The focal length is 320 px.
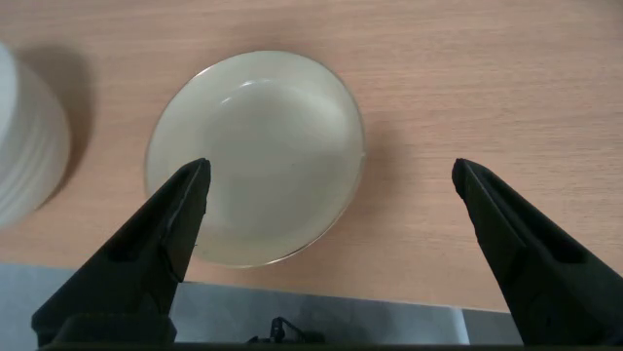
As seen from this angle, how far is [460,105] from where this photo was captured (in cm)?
21.5

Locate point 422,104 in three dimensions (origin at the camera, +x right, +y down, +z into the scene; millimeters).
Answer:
(78, -49, 220)

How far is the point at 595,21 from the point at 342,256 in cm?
22.7

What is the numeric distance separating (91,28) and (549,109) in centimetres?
39.3

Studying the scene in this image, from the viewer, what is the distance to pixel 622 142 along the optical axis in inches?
7.57

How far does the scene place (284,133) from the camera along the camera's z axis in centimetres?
23.4

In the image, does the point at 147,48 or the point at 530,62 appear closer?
the point at 530,62

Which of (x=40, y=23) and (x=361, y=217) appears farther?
(x=40, y=23)

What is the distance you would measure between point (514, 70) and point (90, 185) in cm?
33.4

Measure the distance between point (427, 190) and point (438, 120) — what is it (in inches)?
1.94

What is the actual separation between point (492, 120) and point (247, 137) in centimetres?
16.9

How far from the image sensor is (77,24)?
31.1cm

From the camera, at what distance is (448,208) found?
198mm

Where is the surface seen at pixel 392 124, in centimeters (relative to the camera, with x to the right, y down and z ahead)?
(5.7, -3.5, 22.1)

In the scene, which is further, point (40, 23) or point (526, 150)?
point (40, 23)

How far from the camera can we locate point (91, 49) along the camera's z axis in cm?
30.2

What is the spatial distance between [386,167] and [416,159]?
2.0 cm

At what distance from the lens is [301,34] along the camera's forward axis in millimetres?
256

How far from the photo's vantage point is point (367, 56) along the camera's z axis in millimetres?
238

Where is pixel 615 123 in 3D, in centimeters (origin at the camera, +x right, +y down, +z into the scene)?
(18.8, -3.2, 19.5)

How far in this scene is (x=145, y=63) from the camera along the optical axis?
0.288 m
